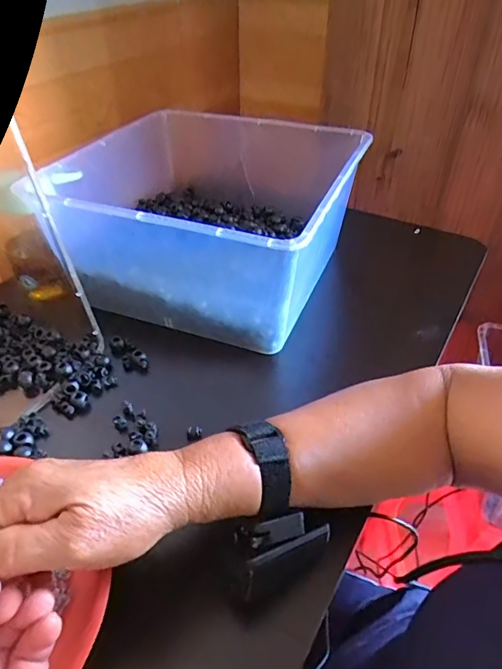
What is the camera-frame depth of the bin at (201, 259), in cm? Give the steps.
Edge pixels: (39, 178), (355, 178)
Physical size parallel to the image plane ≈ 37.0 cm
Apparent size = 355 − 39 = 316 px
Focal length ≈ 480 px
Depth = focal length × physical size / apparent size = 480 × 37.0 / 316 = 56.2 cm
